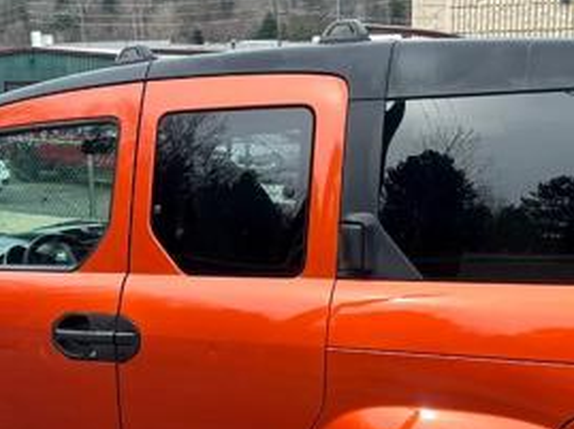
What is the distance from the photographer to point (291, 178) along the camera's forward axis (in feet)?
9.31

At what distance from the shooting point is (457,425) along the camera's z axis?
244cm

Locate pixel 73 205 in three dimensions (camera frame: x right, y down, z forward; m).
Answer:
(-0.70, -0.02, 3.33)

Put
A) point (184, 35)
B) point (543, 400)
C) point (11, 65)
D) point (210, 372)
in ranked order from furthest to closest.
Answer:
point (184, 35) → point (11, 65) → point (210, 372) → point (543, 400)

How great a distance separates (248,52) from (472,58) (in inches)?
28.7

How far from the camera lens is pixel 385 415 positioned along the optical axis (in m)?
2.55

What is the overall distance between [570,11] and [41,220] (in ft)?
23.6

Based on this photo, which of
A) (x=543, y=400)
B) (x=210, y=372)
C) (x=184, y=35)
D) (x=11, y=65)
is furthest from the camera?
(x=184, y=35)

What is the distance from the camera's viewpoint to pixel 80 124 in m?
3.31

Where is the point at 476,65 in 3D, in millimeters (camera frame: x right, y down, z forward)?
(487, -379, 2612)

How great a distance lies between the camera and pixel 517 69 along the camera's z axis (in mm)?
2555

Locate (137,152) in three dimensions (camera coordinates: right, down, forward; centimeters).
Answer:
(-46, -19, 313)

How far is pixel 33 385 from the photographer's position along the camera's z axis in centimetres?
323

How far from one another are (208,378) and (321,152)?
2.37 feet

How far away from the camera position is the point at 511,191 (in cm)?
252

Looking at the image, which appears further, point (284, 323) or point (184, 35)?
point (184, 35)

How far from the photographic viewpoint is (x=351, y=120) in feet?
9.03

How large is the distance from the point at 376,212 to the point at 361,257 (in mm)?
127

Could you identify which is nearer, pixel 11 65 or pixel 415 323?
pixel 415 323

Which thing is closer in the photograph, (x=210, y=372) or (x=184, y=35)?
(x=210, y=372)

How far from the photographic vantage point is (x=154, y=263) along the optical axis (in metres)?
3.04

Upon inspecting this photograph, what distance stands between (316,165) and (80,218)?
0.92 meters

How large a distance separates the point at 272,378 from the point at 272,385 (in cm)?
2
